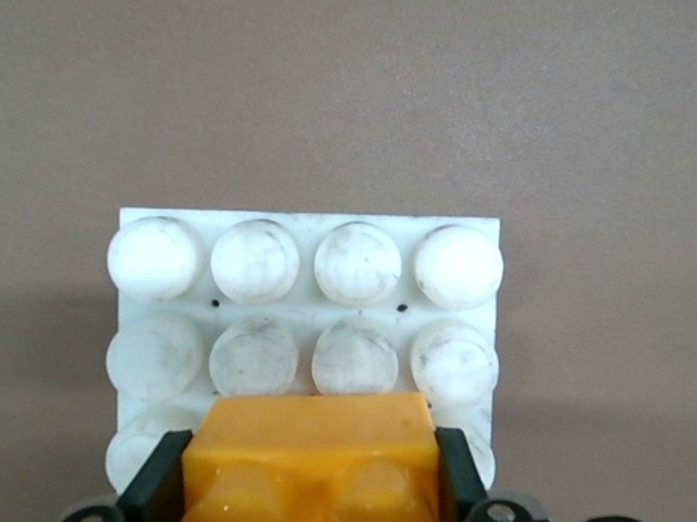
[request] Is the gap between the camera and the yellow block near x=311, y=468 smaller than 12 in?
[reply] Yes
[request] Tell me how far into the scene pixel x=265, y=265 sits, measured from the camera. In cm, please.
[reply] 16.1
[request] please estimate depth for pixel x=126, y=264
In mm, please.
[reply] 161
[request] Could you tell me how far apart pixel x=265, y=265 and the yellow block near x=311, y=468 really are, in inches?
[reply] 2.2
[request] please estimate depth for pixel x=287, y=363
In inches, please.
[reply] 6.5
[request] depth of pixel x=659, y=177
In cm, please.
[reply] 20.3
